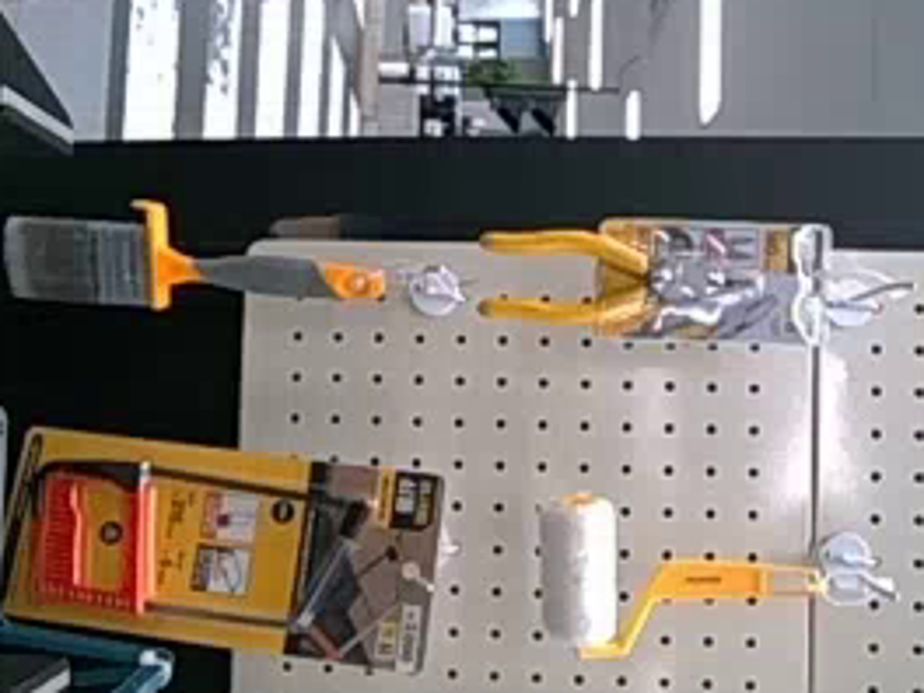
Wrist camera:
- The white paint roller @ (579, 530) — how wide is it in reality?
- I'd estimate 3.9 cm.
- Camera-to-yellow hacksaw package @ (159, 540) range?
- Roughly 47.0 cm from the viewpoint.
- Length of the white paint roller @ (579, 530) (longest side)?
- That's around 8.3 cm.
